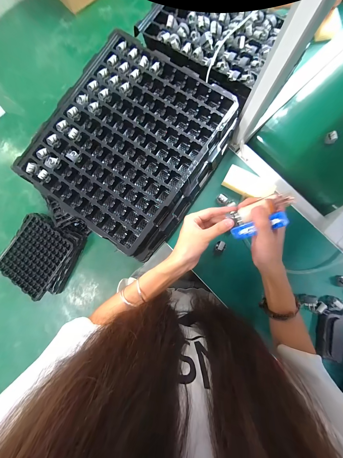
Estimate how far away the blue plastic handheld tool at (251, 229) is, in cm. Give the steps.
Edge pixels: (231, 235), (287, 217)
Physical size across the line of sight ≈ 8.9 cm
Size in pixels = √((287 - 231)² + (235 - 217)²) = 59 px
Focal length ≈ 180 px
Depth = focal length × physical size / size in pixels = 180 × 8.9 / 59 = 27.2 cm
